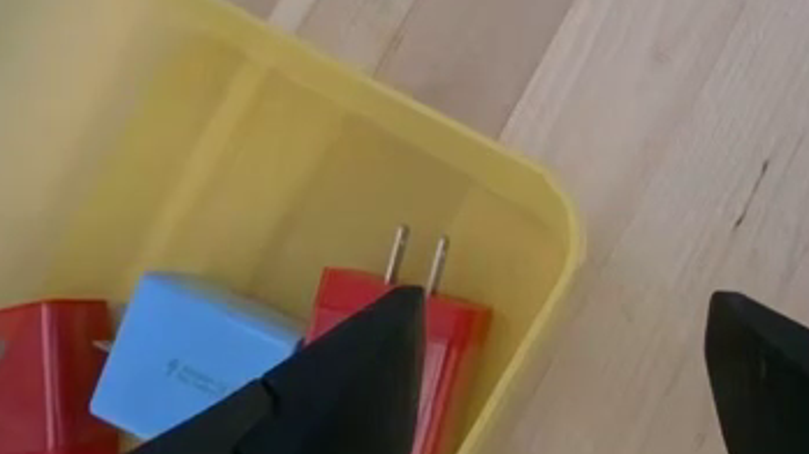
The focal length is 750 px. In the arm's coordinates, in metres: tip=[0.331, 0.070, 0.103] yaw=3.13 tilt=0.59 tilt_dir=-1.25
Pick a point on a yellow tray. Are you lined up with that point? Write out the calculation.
Yellow tray: pixel (212, 140)
Where the gripper would land: (612, 333)
Offset right in the image ≈ -0.134 m
Offset up in the image ≈ 0.065 m
Image right, in the arm's axes = (cos(yaw), sin(yaw)) = (cos(3.13), sin(3.13)) = (-1.000, 0.012)
Image up, in the arm's axes = (-sin(yaw), cos(yaw)) = (-0.012, -1.000)
Move = offset right × image right + offset up × image up = -0.134 × (-1.000, 0.012) + 0.065 × (-0.012, -1.000) = (0.133, -0.067) m
Goal = tip + move = (0.331, 0.070) + (0.133, -0.067) = (0.464, 0.003) m
Length of the move = √(0.133² + (-0.067)²) = 0.149 m
Lined up (within 0.02 m)? 0.149 ≥ 0.02, so no
